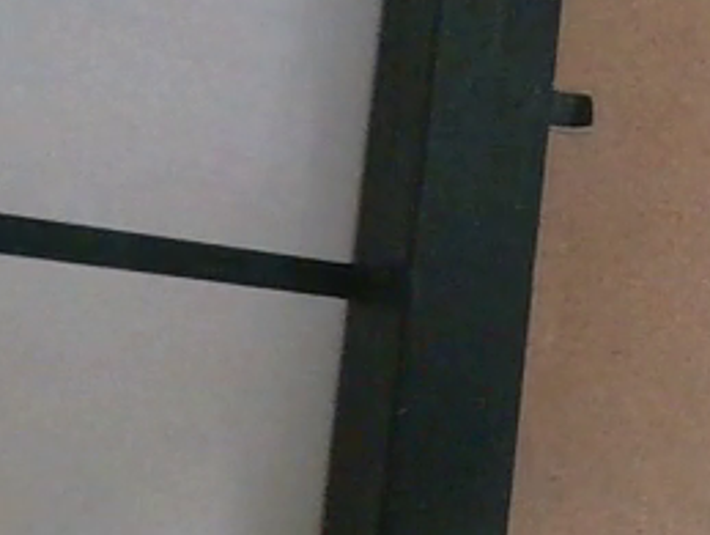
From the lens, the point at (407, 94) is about 5 inches away.
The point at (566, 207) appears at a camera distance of 5 inches.
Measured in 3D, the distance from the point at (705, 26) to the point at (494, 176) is 2 inches.
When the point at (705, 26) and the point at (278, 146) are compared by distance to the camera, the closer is the point at (278, 146).
